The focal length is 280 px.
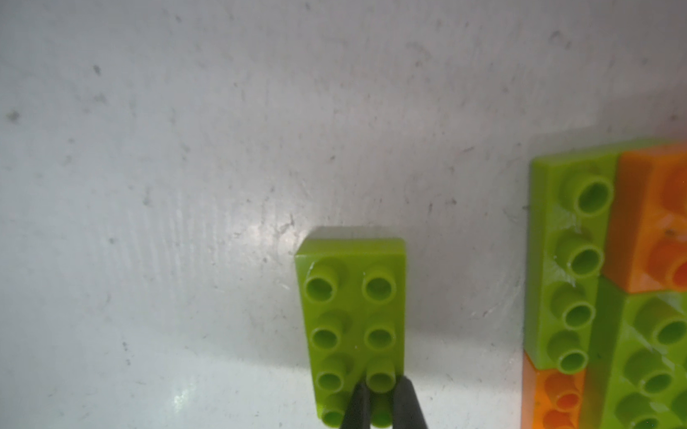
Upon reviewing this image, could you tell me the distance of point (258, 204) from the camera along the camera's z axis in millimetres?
84

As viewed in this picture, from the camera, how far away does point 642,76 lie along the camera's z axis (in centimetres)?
7.0

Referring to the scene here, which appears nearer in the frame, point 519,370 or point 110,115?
point 110,115

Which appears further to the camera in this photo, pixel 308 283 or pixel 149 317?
pixel 149 317

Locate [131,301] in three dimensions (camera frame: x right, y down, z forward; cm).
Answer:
(-7.2, 2.8, 9.5)

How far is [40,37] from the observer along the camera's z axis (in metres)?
0.072

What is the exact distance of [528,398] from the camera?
0.097 meters

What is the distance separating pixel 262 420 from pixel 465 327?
0.291 ft

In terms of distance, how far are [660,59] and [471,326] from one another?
3.31 inches

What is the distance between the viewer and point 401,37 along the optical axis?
0.069 metres

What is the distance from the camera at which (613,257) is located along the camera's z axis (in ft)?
0.239

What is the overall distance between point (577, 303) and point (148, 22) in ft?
0.428

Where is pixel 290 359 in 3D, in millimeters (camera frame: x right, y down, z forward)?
(-20, 50, 102)

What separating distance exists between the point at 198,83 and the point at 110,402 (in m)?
0.122

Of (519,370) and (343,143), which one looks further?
(519,370)

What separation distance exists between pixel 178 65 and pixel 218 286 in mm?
61

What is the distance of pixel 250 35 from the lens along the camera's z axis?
7.0 centimetres

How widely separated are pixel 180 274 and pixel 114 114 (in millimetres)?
47

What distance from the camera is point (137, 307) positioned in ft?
0.315

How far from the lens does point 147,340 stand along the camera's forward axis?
101 millimetres

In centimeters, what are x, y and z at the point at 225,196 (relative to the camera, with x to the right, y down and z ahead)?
(-3.5, -0.5, 8.3)
